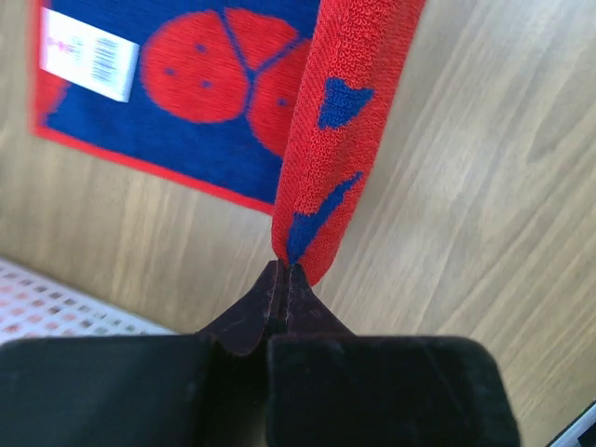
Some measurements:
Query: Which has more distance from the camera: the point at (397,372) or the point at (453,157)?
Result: the point at (453,157)
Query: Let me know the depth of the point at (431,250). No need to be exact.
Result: approximately 0.19 m
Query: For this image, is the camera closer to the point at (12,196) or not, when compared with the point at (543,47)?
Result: nope
